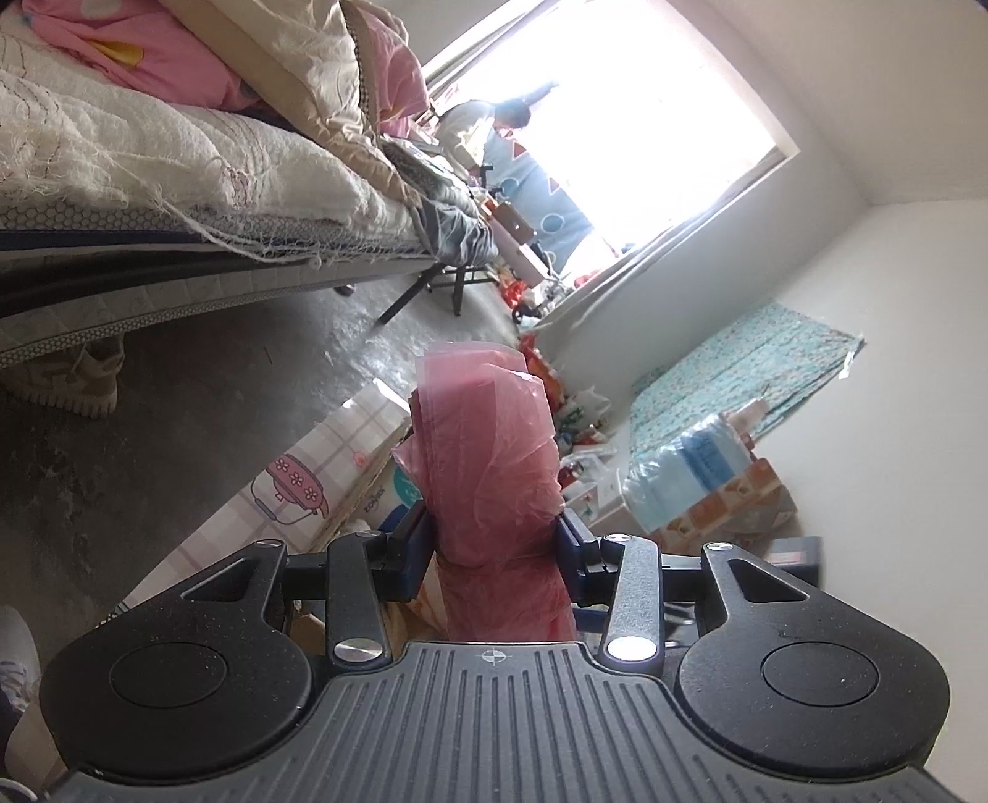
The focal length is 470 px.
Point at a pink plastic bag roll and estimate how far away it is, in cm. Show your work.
Pixel: (481, 456)
Edge pixels: (425, 499), (558, 486)
Size in the image = sqrt((558 - 425)^2 + (499 - 486)^2) = 134 px
Actual size ≈ 3.8 cm
Distance from the camera = focal length * actual size / size in the image = 470 * 3.8 / 134 = 13.3 cm
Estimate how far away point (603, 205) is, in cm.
363.1
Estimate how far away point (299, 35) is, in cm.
35.6
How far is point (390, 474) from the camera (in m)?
0.384
